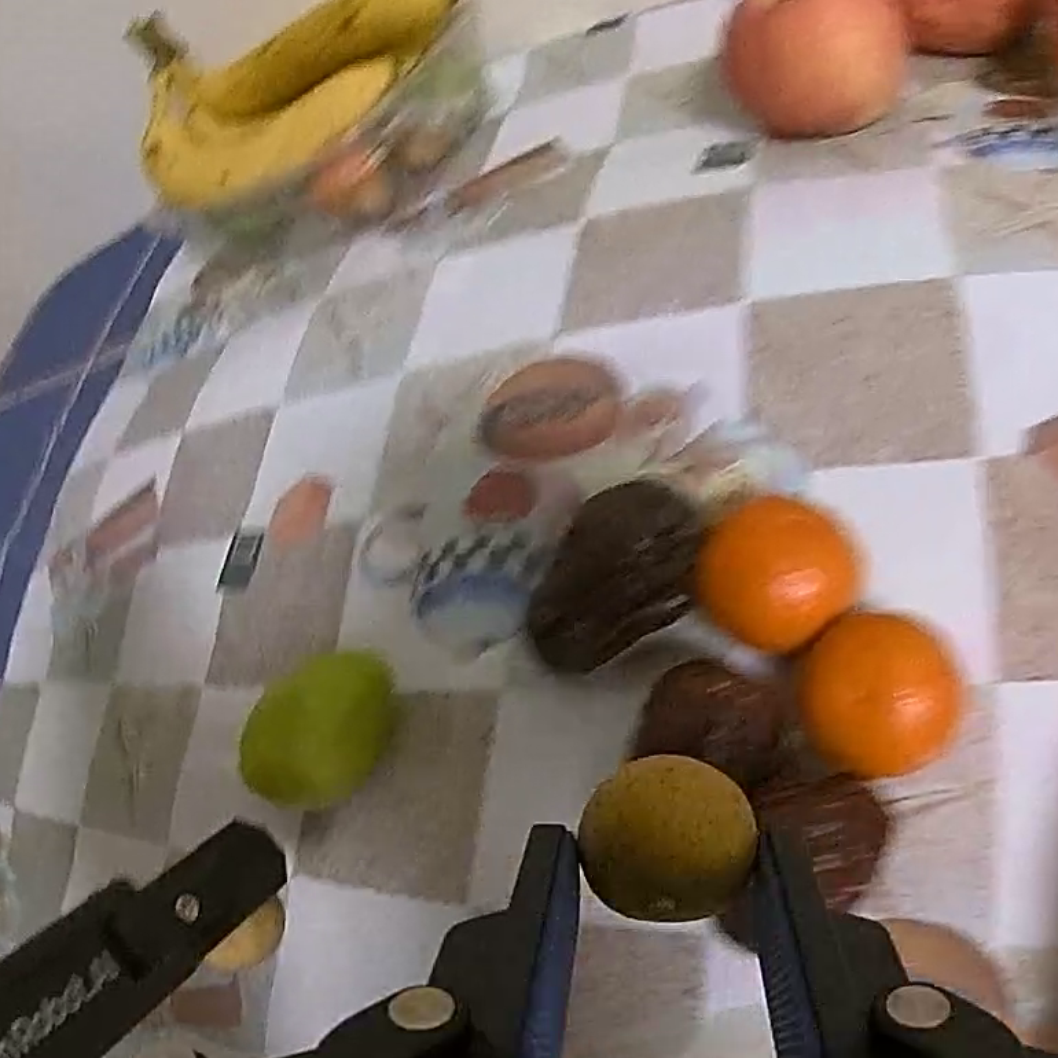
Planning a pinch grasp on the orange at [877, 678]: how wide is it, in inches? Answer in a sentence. To fit around the orange at [877, 678], the fingers should spread 1.4 in.
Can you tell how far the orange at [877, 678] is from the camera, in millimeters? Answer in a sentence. The depth of the orange at [877, 678] is 167 mm.
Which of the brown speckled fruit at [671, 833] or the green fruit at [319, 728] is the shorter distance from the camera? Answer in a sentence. In the comparison between the brown speckled fruit at [671, 833] and the green fruit at [319, 728], the closer to the camera is the brown speckled fruit.
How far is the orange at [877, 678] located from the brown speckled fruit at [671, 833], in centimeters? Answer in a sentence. The 3D distance between the orange at [877, 678] and the brown speckled fruit at [671, 833] comes to 6.8 cm.
